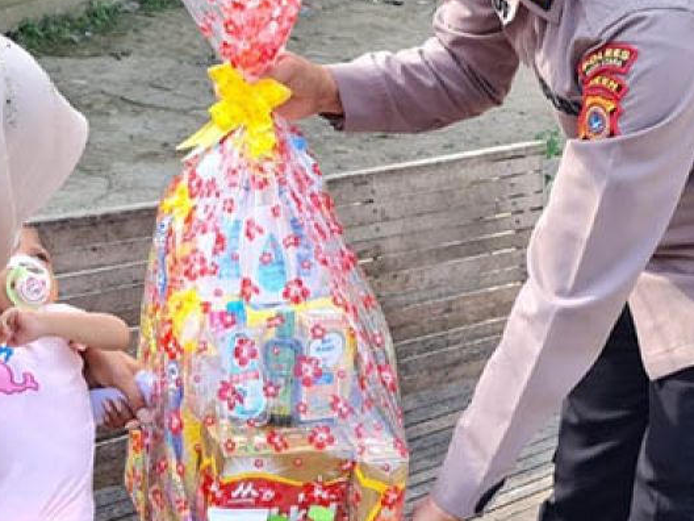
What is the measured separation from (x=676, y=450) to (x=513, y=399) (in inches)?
14.5

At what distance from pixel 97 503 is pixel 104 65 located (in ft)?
18.3

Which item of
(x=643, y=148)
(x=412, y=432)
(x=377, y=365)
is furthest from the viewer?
(x=412, y=432)

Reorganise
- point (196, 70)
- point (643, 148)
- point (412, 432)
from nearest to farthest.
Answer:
point (643, 148) → point (412, 432) → point (196, 70)

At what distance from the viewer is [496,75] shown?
2.42m

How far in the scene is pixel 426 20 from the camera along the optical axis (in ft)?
33.4

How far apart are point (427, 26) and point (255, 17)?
801 cm

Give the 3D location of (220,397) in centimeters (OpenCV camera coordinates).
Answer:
(-18, 19, 186)

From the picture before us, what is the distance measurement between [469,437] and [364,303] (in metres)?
0.31

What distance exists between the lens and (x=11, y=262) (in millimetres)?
1955

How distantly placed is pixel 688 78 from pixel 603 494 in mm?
945

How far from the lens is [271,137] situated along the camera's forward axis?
6.71 feet

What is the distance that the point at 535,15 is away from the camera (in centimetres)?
197

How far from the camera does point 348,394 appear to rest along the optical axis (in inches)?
75.9

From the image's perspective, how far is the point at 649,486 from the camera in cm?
211

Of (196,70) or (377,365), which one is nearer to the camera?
(377,365)

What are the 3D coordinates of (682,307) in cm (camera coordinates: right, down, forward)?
(52, 7, 203)

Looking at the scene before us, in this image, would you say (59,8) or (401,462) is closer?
(401,462)

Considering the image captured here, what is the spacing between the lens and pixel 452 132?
7575 mm

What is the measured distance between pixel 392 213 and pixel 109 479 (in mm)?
848

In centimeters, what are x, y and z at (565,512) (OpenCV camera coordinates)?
(40, 46, 243)

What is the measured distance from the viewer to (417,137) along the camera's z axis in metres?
7.20

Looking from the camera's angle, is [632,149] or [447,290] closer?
[632,149]
